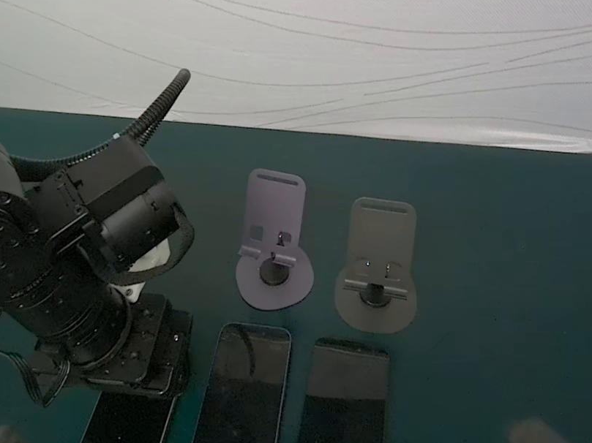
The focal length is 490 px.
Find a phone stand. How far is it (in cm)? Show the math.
Position in the image: (271, 271)
Endpoints: (270, 310), (288, 174)
Span in the image = sqrt((288 - 270)**2 + (310 - 174)**2) = 137 px
Actual span ~ 13.9 cm
Distance = focal length * actual span / span in the image = 490 * 13.9 / 137 = 49.7 cm
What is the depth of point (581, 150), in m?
0.646
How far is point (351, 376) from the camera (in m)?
0.449
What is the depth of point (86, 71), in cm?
75.6
